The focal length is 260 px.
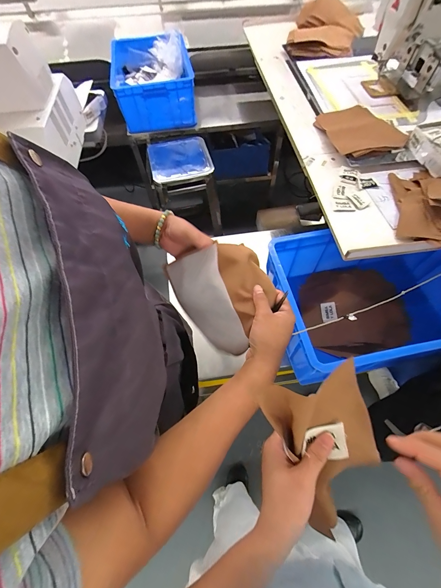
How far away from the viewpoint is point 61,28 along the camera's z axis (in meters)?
1.54

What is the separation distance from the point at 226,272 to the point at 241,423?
0.697 feet

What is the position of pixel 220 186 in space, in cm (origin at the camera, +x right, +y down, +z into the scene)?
(0.3, -72.4, 175.2)

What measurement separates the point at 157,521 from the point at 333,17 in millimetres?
1716

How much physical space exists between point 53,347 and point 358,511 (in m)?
1.40

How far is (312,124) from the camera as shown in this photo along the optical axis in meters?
0.87

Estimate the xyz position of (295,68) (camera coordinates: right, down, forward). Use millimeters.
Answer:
(293, -875, 1006)

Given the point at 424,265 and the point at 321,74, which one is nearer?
the point at 424,265

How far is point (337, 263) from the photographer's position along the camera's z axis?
2.710 ft

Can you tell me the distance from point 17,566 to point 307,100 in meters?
1.24

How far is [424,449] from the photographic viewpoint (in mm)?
245

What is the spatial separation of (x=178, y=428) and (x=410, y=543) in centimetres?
120.3

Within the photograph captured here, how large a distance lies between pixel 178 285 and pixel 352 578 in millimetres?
465

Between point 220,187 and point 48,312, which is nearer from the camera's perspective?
point 48,312

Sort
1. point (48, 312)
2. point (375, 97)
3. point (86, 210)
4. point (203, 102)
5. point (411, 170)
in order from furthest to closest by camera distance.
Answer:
point (203, 102), point (375, 97), point (411, 170), point (86, 210), point (48, 312)

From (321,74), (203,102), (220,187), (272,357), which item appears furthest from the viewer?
(220,187)

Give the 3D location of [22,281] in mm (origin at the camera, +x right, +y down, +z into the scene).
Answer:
(-121, -8, 158)

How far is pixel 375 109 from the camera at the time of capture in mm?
866

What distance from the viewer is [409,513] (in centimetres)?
96.4

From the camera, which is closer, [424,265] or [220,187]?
[424,265]

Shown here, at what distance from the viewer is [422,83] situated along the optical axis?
87.9cm

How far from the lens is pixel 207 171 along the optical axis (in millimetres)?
1181

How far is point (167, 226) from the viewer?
0.41 metres
